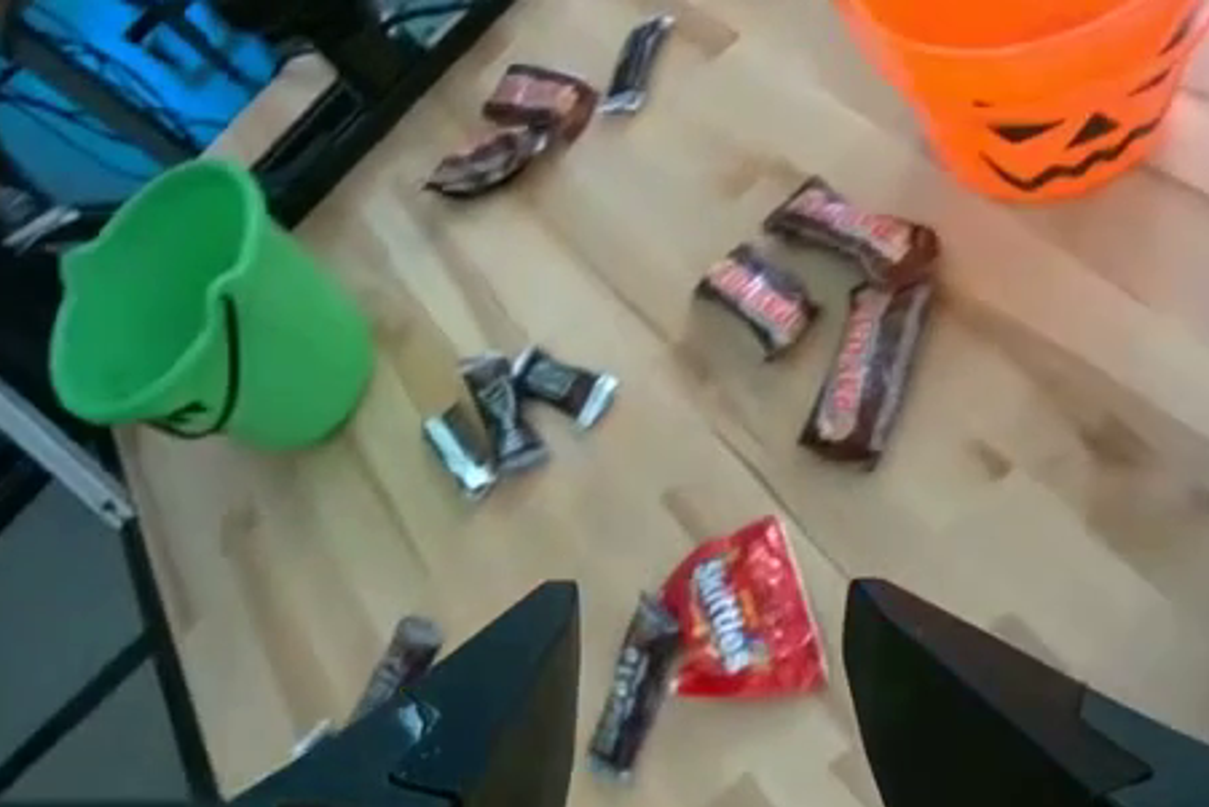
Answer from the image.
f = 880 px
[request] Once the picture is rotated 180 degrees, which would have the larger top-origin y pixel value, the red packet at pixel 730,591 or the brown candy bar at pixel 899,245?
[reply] the brown candy bar
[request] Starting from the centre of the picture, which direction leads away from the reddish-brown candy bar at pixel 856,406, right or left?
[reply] left
